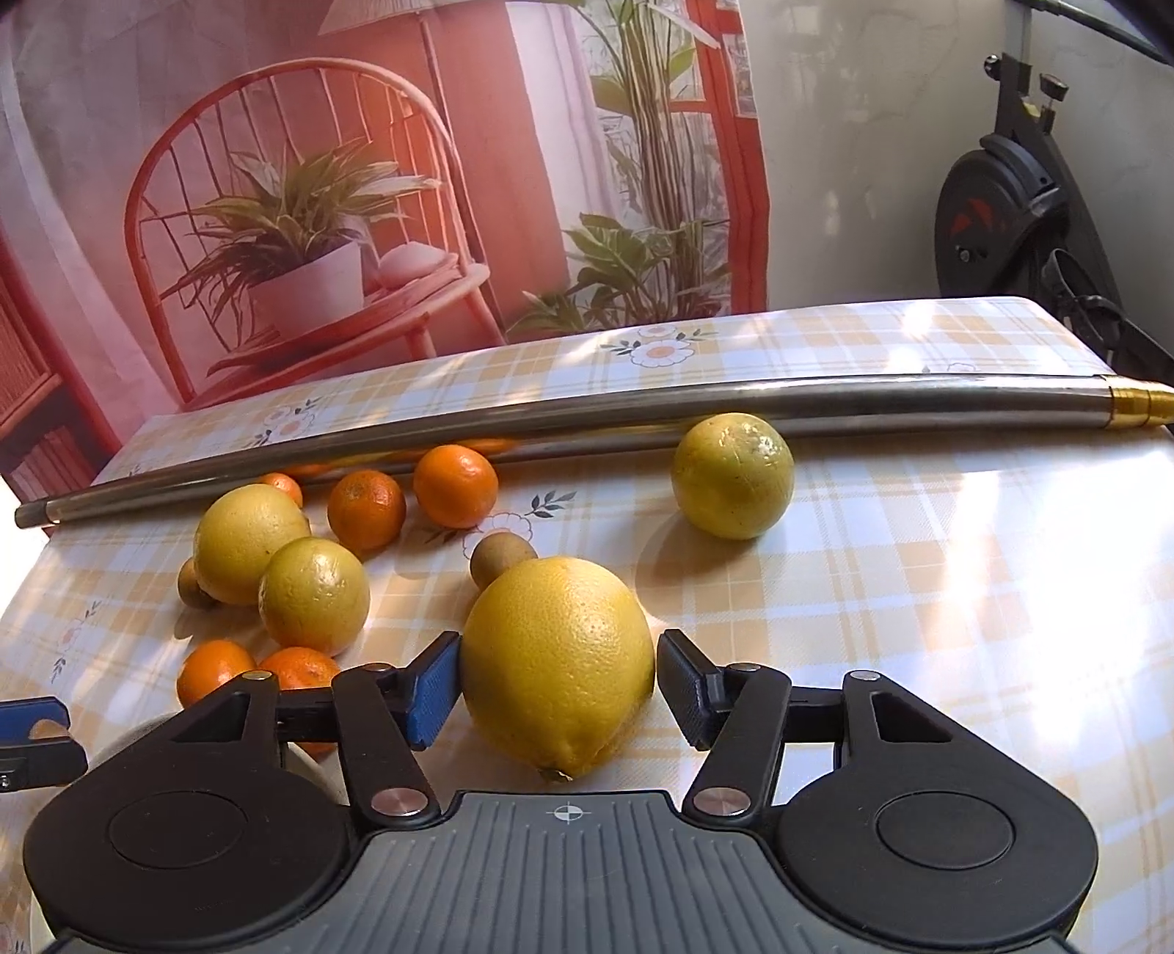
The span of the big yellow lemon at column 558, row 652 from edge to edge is 1.9 in.
